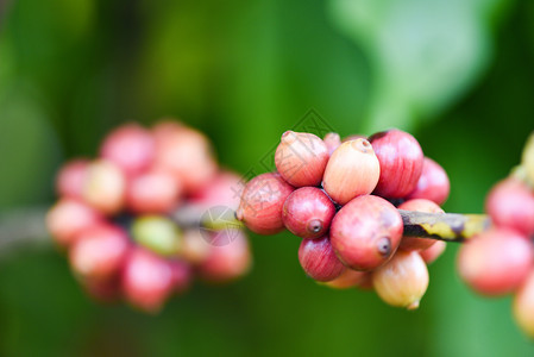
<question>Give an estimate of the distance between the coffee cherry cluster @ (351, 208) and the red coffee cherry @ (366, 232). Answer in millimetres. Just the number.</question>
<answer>6</answer>
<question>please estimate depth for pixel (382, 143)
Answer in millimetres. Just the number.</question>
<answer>174</answer>
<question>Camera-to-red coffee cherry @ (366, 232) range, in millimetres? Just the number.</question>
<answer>157</answer>
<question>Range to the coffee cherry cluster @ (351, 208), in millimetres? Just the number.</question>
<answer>162</answer>
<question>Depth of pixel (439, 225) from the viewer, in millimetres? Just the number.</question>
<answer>155</answer>
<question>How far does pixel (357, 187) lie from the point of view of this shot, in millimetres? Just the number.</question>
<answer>167</answer>
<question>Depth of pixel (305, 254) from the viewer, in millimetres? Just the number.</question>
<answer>172</answer>
